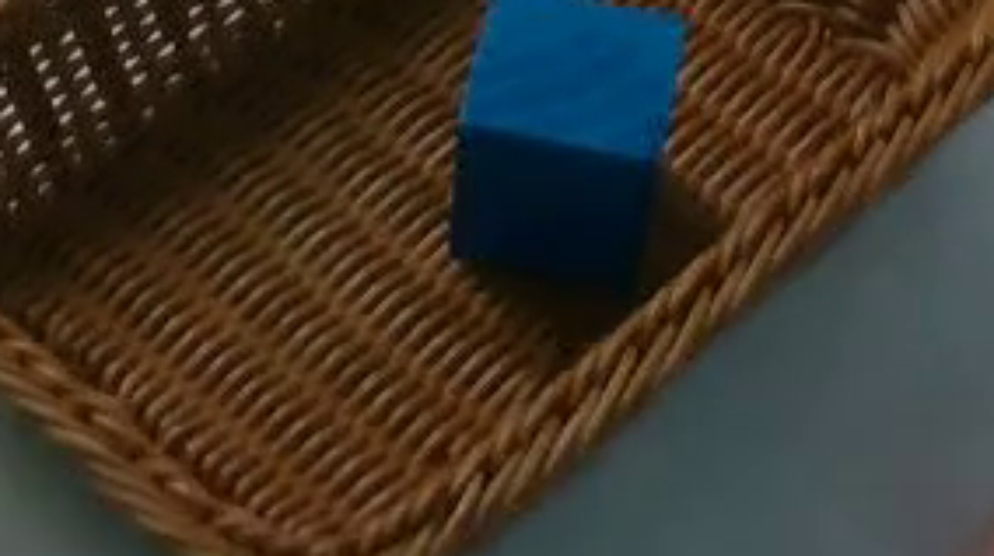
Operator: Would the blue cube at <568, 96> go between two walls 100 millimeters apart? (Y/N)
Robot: Y.
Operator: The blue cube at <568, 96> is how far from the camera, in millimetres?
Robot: 515
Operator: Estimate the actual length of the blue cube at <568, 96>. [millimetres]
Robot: 70
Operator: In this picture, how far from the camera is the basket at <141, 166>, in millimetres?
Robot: 571
